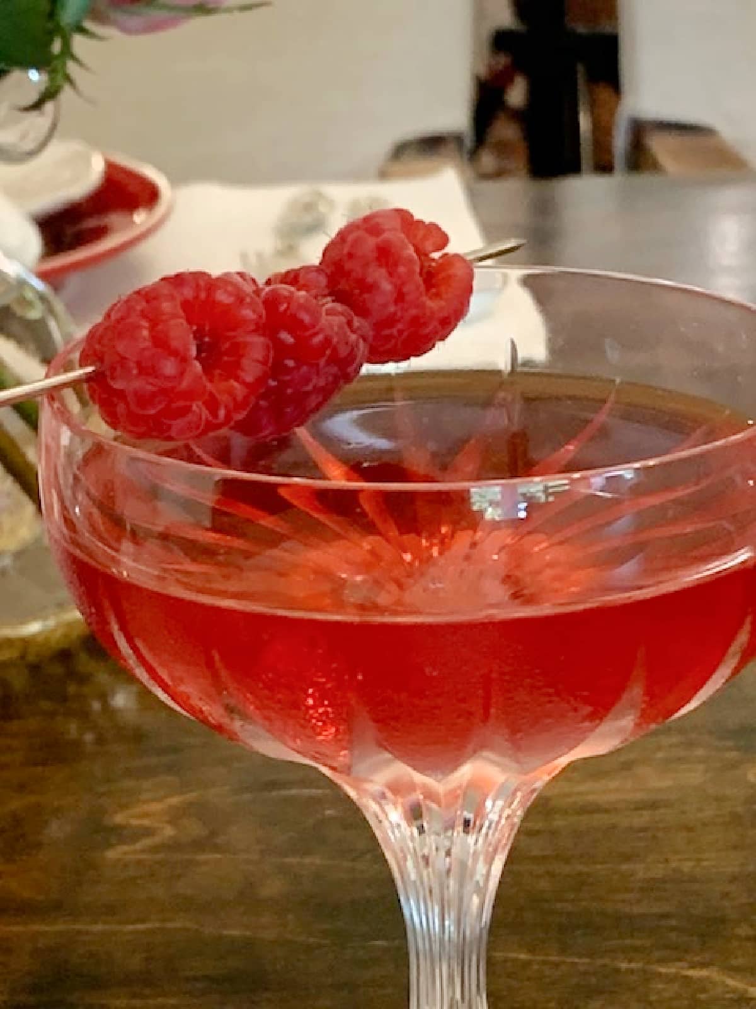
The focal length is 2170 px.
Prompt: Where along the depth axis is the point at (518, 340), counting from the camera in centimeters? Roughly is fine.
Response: Approximately 31 centimetres.

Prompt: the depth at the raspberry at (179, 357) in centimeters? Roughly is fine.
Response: Approximately 26 centimetres.

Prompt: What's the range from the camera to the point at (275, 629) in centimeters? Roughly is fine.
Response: Approximately 25 centimetres.

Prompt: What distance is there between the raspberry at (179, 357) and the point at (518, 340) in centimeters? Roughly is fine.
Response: Approximately 7 centimetres.

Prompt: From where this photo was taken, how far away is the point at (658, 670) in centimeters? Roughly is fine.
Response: Approximately 26 centimetres.

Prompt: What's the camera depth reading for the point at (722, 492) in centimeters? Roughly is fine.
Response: Approximately 26 centimetres.

